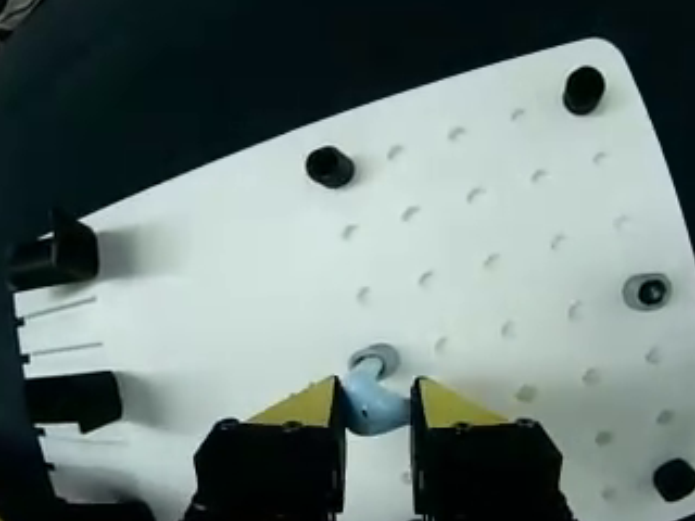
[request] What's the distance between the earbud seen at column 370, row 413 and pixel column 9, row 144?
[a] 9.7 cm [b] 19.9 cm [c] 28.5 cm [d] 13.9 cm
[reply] c
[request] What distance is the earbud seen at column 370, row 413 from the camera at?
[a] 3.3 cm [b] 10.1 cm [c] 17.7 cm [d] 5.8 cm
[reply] b
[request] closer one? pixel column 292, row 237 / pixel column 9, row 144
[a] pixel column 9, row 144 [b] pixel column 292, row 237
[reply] b
